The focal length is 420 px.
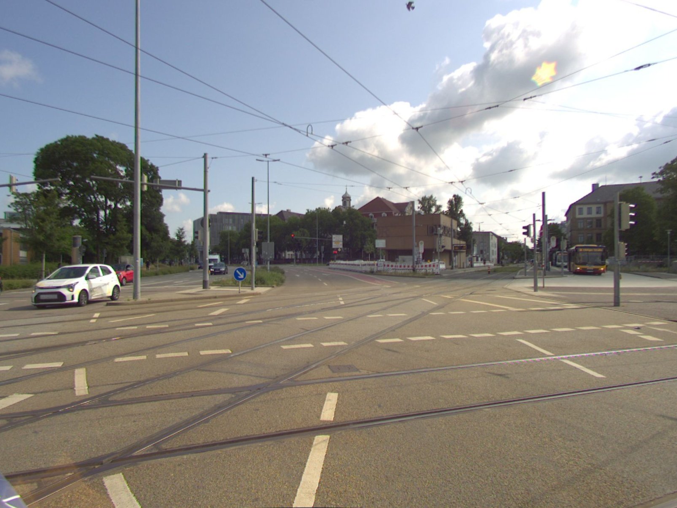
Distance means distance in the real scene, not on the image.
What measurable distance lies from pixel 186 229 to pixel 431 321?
191 ft

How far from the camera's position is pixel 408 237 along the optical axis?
196ft

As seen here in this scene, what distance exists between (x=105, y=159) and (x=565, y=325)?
61521 millimetres

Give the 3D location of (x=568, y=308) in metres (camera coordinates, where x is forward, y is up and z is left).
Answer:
(14.19, -1.72, -7.40)

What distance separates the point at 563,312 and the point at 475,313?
9.21 feet

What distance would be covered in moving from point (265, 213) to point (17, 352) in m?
22.3

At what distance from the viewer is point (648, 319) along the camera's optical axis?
11608 millimetres

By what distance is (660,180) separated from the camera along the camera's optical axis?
82.5m

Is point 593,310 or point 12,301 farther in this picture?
point 12,301

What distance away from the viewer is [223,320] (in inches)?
421

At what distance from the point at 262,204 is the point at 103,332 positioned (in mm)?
20133

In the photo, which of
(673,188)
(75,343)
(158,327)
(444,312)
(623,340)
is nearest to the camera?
(75,343)

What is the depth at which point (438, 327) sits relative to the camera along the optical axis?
9.85 meters

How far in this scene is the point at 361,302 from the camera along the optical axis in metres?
16.1

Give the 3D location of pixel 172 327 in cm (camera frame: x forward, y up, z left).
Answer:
(939, -161, 378)

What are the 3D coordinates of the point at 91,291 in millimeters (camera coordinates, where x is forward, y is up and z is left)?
(13202, -1182, 8011)

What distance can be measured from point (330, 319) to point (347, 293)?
32.7 ft

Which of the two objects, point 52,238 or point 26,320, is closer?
point 26,320

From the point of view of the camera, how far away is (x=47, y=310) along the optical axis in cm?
1317

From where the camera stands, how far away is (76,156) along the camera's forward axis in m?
56.3

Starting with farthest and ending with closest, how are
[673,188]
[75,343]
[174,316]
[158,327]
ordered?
1. [673,188]
2. [174,316]
3. [158,327]
4. [75,343]

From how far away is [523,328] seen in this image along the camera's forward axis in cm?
980

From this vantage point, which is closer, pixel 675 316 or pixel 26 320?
pixel 26 320
